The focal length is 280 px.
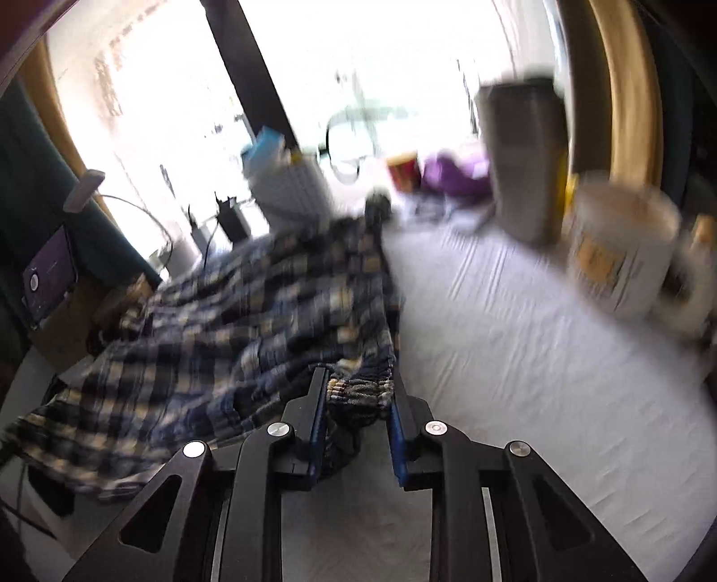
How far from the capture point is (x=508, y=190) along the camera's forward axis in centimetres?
22.0

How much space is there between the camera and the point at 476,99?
0.180 m

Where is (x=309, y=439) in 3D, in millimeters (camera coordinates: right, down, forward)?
(-14, 39, 73)

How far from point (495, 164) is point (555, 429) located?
0.226m

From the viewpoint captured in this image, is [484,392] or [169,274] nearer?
[484,392]

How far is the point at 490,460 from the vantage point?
66 mm

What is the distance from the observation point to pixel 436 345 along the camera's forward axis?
20.0 cm

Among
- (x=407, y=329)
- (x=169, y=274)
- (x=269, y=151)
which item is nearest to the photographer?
(x=407, y=329)

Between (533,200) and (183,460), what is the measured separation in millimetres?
300

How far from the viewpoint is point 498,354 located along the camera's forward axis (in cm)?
17.5

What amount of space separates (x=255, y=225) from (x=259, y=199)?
0.389 ft

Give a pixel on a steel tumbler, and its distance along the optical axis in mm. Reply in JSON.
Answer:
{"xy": [524, 166], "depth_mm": 188}

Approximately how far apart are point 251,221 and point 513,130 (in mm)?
428

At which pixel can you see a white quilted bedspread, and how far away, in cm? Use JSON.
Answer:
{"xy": [516, 358], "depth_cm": 16.7}

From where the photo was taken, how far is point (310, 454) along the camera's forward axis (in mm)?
70

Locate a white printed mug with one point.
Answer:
(623, 251)

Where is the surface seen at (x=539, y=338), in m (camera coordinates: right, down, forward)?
(0.133, 0.023, 0.169)

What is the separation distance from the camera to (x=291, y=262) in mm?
306

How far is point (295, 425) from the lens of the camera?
0.080 metres

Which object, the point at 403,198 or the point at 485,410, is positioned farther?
the point at 403,198
